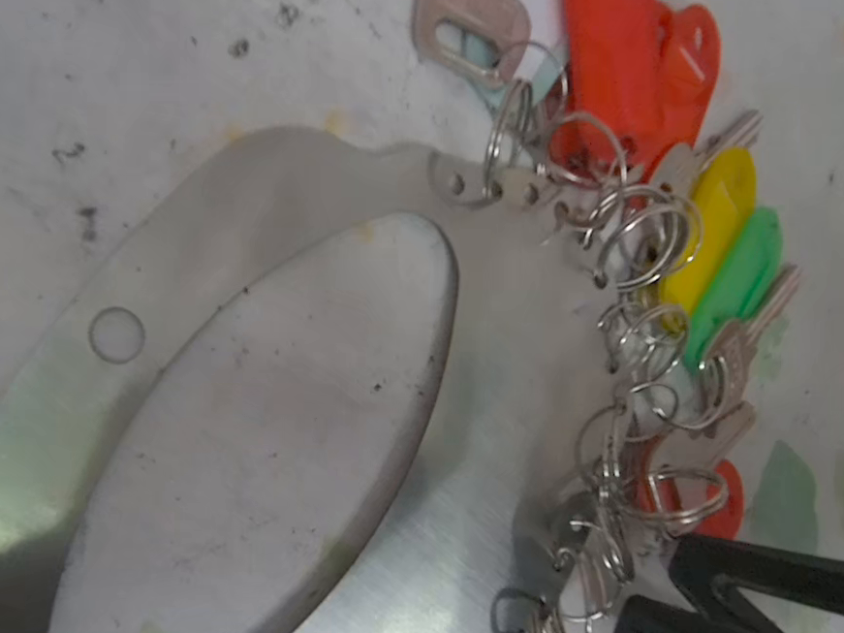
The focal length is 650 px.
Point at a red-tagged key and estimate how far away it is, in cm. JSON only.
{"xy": [613, 35], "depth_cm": 14.5}
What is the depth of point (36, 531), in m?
0.114
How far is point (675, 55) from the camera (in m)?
0.155
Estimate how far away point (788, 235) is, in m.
0.188
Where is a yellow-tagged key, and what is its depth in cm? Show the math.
Pixel: (723, 197)
Edge pixels: (671, 302), (746, 152)
Span in pixels = sqrt((746 - 671)^2 + (302 - 152)^2) = 168 px
True span: about 4.3 cm
Depth = focal length * true span / span in pixels = 650 * 4.3 / 168 = 16.6 cm
